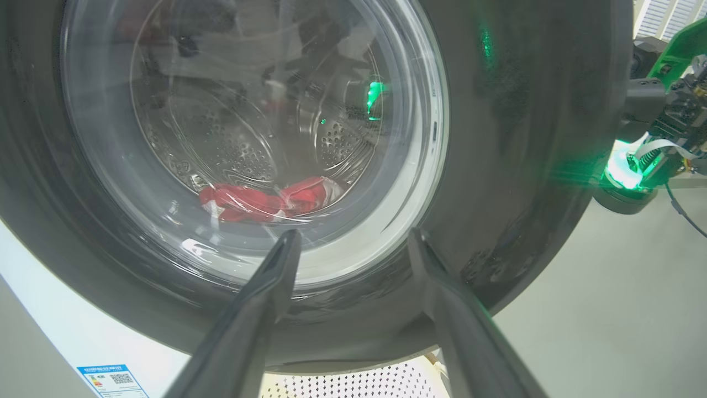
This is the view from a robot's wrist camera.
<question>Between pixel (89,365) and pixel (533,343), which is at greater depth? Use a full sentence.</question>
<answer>In terms of distance to the camera, between pixel (89,365) and pixel (533,343) the larger belongs to pixel (533,343).</answer>
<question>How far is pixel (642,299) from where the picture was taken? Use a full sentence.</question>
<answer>In this image, the depth of pixel (642,299) is roughly 68 cm.</answer>
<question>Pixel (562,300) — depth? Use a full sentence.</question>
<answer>Looking through the camera, pixel (562,300) is about 67 cm away.</answer>
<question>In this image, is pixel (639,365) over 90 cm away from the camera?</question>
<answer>No.</answer>
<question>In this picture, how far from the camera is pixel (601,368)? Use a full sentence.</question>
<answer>Pixel (601,368) is at a depth of 51 cm.</answer>
